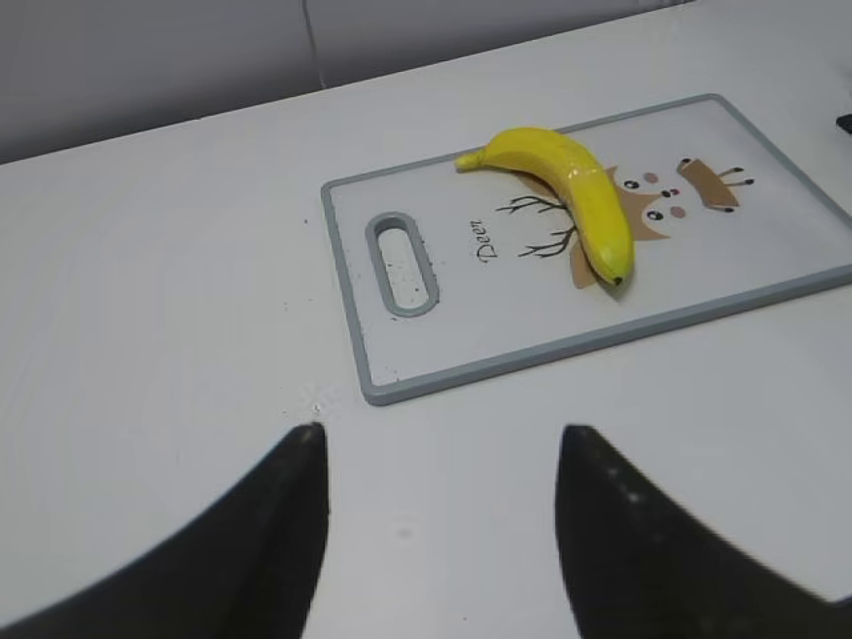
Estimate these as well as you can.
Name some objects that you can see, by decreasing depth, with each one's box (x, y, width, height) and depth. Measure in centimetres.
- yellow banana: [455, 128, 179, 157], 48.1 cm
- white cutting board: [322, 96, 530, 309], 47.5 cm

